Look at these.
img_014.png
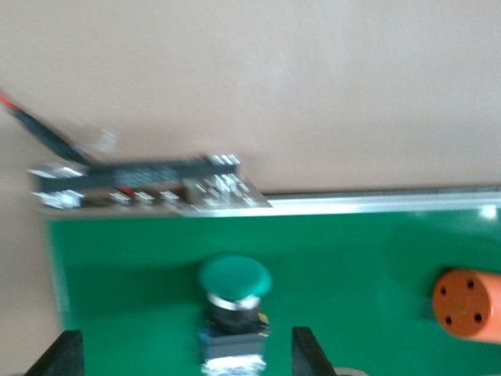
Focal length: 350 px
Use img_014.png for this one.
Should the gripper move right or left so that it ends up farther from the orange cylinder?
left
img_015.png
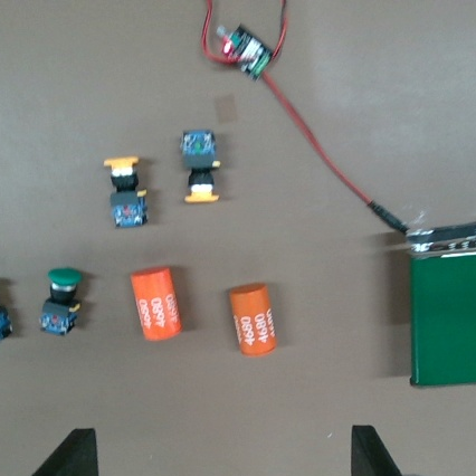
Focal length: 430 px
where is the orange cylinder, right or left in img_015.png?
left
